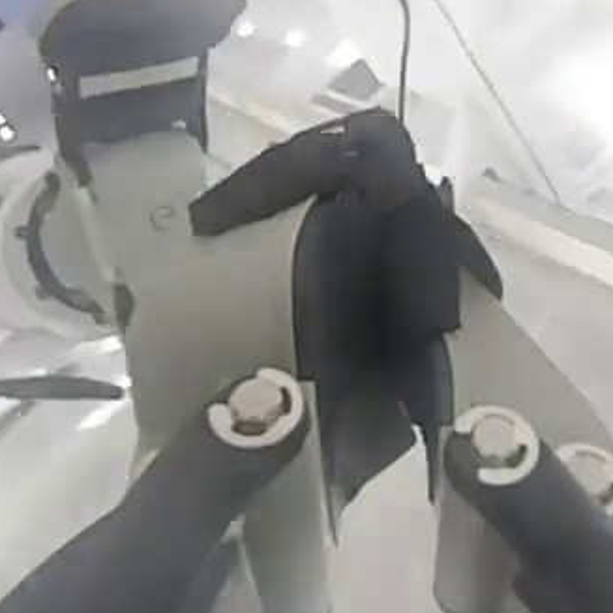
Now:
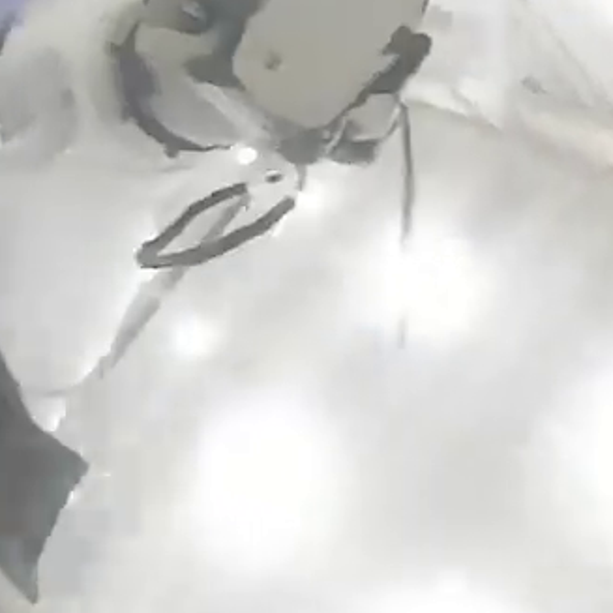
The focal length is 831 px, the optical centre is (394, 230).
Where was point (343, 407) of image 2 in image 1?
hidden
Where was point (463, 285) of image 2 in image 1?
hidden
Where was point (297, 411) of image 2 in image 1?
hidden
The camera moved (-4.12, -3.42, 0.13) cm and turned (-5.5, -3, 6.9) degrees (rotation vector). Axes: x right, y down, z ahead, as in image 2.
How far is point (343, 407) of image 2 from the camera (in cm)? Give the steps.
Same point in image 1: hidden, so can't triangulate
Depth by eye ~ 604.9 cm
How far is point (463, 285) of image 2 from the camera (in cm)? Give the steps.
Same point in image 1: hidden, so can't triangulate
Depth by eye ~ 643.7 cm
